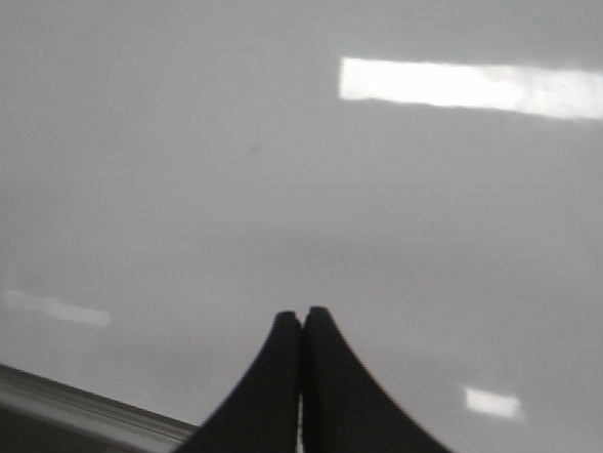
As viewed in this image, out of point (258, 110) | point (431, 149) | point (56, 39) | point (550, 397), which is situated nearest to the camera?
point (550, 397)

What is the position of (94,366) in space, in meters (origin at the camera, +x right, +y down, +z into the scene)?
(-0.108, 0.073, 0.268)

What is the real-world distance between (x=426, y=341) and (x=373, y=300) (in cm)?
3.2

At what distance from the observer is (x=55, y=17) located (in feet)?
1.037

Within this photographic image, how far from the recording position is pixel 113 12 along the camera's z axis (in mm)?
309

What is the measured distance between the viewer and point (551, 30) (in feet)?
0.845

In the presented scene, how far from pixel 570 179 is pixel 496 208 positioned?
3.8cm

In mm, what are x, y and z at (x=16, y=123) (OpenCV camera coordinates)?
(-172, -62, 307)

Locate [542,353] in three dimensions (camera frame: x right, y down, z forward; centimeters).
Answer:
(11.2, 5.9, 23.6)

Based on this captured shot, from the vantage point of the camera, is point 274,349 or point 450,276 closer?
point 274,349

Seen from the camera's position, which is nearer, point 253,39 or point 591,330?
point 591,330

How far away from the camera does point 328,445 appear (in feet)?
0.218

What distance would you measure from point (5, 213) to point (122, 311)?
0.096 m

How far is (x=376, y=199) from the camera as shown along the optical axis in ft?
0.852

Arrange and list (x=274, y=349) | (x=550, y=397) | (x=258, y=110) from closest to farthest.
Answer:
(x=274, y=349)
(x=550, y=397)
(x=258, y=110)

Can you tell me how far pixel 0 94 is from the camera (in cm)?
31.3

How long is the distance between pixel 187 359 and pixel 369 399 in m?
0.200

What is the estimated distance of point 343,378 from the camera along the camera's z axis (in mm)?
84

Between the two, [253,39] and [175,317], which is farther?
[253,39]

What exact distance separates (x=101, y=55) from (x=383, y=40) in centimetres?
16.9

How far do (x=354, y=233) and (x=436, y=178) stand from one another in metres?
0.050

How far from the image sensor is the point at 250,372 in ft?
0.286

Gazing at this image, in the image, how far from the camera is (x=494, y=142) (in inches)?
9.99
